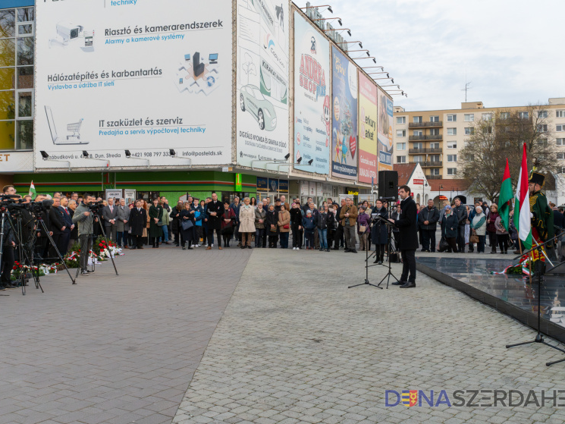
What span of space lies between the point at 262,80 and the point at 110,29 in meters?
8.39

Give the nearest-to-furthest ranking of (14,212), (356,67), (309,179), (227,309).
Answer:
1. (227,309)
2. (14,212)
3. (309,179)
4. (356,67)

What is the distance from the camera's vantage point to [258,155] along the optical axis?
30.8m

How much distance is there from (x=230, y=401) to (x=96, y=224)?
16.0 m

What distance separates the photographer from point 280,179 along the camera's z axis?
38.4 meters

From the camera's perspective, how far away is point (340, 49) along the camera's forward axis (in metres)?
46.7

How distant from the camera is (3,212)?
10105mm

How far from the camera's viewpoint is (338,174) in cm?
4610

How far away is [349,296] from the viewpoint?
1017 cm

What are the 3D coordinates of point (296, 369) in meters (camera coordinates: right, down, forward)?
(0.14, 1.55, 5.51)

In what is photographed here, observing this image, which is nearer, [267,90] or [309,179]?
[267,90]

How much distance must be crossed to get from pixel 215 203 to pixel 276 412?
18.5 m

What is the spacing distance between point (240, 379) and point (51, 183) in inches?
1215

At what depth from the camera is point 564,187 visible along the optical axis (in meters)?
75.4

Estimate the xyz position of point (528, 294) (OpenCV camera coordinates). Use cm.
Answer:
(404, 136, 913)

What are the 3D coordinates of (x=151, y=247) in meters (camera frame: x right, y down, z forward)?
(-5.47, 1.49, 23.58)

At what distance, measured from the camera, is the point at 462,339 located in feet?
22.2

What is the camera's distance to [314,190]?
1735 inches

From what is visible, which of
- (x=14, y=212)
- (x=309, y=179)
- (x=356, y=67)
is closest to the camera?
(x=14, y=212)

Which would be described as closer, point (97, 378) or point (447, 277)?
point (97, 378)

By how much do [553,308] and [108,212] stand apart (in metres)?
17.2

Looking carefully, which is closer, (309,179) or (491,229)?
(491,229)

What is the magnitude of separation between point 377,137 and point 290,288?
48.7 m
